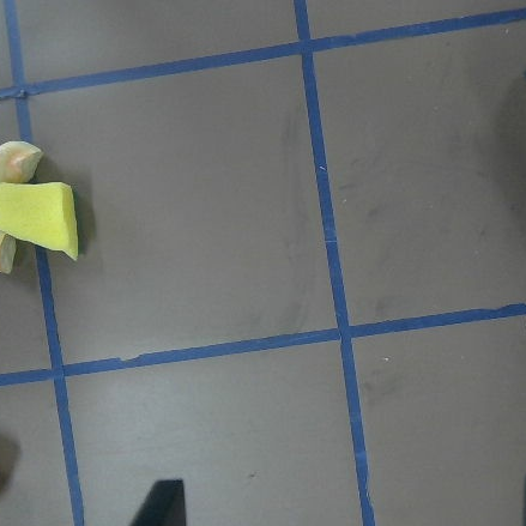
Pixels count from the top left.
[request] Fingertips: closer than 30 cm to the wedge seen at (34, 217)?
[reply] No
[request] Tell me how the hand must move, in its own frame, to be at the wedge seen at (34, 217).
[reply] Left by 23.5 cm, up by 8.8 cm, forward by 29.4 cm
